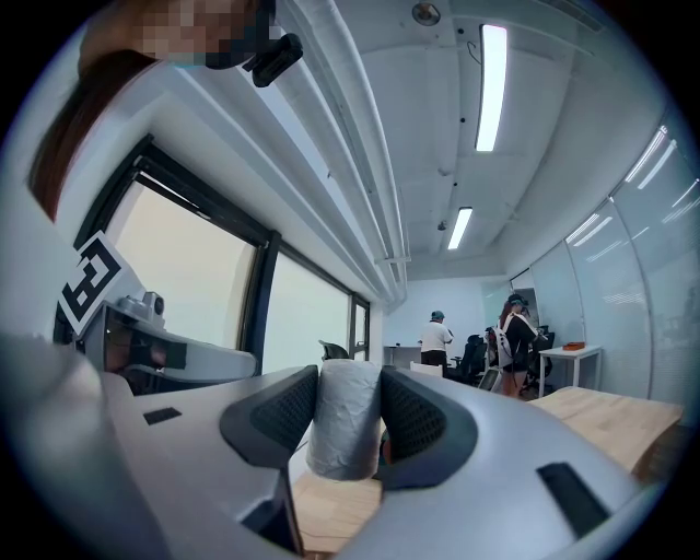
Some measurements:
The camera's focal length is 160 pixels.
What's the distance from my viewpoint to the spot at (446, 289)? Around 3.68 meters.
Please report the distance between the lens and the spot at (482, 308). Around 3.25 meters.
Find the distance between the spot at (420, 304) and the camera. Around 3.76 meters.
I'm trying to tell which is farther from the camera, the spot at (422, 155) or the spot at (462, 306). The spot at (462, 306).
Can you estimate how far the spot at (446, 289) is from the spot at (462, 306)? Around 0.56 meters.
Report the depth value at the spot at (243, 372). Around 0.12 meters.
